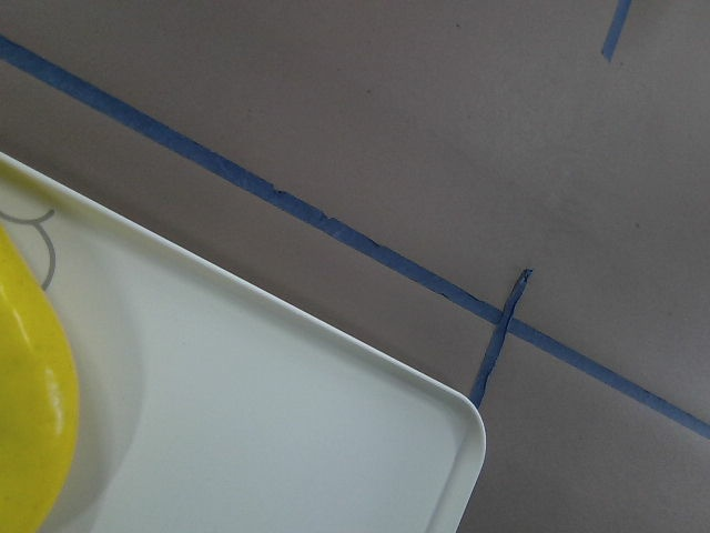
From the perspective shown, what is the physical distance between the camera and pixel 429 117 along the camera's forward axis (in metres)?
0.314

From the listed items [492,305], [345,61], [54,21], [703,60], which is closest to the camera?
[54,21]

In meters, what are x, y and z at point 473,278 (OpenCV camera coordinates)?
(0.074, 0.005, 0.323)

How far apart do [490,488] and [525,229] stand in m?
0.166

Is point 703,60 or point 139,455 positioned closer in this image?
point 139,455

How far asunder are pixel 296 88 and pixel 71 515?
241 millimetres

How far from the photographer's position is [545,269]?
34.3cm

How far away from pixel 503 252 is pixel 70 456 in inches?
10.24

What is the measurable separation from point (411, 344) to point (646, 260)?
199mm

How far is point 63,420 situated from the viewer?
0.710 ft

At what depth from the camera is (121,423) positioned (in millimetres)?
248

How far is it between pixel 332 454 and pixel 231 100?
0.199m

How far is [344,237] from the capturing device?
0.960 feet

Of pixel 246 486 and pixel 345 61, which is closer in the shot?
pixel 246 486

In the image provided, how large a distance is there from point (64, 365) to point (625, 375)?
0.351 meters

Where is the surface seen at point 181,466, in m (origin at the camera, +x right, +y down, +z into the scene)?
(-0.087, 0.098, 0.257)

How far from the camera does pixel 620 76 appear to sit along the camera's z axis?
1.216 feet

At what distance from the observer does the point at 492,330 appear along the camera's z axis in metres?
0.327

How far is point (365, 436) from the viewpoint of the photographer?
29.2 cm

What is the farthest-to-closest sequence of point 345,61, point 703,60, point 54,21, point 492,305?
point 703,60 > point 492,305 > point 345,61 > point 54,21

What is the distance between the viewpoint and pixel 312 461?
0.281 meters

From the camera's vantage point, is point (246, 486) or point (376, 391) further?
point (376, 391)

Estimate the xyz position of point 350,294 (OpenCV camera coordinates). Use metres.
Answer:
(-0.003, 0.014, 0.293)
